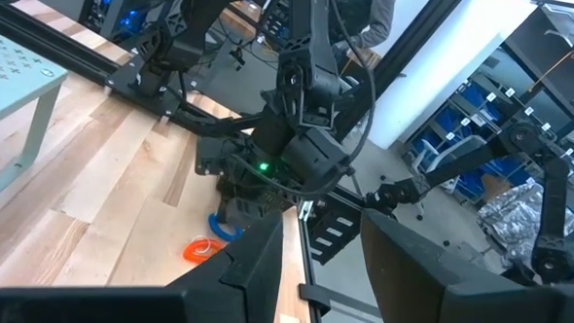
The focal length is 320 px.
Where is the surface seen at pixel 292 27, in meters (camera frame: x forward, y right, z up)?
(0.383, 0.007, 0.162)

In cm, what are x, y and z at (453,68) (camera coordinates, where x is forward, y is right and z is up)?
(387.6, 209.5, 116.5)

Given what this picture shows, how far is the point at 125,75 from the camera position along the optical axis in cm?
60.9

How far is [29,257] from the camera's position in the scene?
0.312 m

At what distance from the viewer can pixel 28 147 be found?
0.380 metres

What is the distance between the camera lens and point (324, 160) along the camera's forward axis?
0.363 metres

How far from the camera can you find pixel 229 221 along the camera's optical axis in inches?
15.12

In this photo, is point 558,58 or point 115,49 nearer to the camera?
point 115,49

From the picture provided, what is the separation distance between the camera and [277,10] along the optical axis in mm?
2489

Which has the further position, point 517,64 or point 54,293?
point 517,64

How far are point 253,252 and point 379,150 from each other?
4860mm

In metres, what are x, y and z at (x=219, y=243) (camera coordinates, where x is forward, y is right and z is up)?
(0.466, -0.099, -0.121)

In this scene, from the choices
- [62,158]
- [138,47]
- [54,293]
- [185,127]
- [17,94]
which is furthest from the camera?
[185,127]

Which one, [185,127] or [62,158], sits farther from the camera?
[185,127]

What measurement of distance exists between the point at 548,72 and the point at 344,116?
523.4 centimetres

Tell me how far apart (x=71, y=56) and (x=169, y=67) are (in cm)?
17.6

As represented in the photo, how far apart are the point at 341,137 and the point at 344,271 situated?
5.743 ft

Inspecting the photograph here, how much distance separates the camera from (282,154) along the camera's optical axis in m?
0.393

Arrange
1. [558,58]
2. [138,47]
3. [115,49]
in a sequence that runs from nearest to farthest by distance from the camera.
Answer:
[138,47] < [115,49] < [558,58]

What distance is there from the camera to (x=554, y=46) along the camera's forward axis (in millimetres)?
4187

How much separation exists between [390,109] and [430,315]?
445.7 centimetres

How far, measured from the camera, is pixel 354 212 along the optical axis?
77.8cm

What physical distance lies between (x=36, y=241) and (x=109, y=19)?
1989 mm
